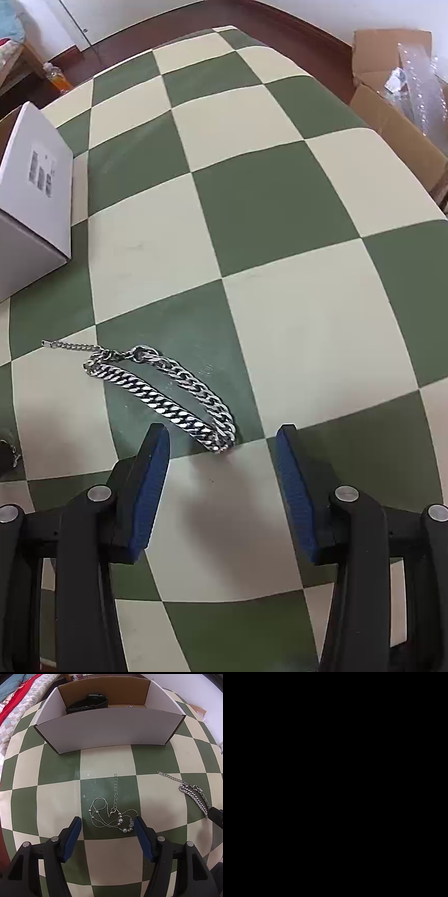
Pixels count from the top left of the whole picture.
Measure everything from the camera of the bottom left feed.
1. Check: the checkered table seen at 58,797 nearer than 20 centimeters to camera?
yep
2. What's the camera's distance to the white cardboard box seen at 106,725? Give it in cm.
10.5 centimeters
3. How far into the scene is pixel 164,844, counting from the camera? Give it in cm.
6.4 centimeters
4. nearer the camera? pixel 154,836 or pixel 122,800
pixel 154,836
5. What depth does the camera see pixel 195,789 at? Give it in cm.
13.0 centimeters
